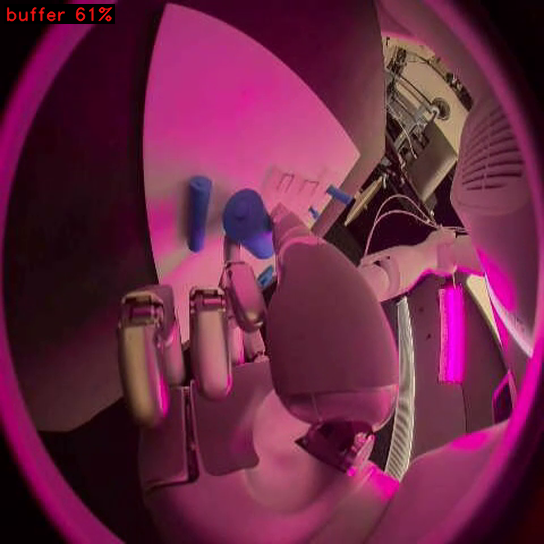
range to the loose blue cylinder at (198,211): 0.09 m
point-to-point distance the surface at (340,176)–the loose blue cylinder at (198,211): 0.31 m
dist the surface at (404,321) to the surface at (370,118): 2.99 m
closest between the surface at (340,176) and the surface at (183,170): the surface at (183,170)
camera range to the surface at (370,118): 0.19 m
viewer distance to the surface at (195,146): 0.07 m
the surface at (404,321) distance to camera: 2.01 m
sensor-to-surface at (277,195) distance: 0.15 m
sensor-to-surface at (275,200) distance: 0.16 m
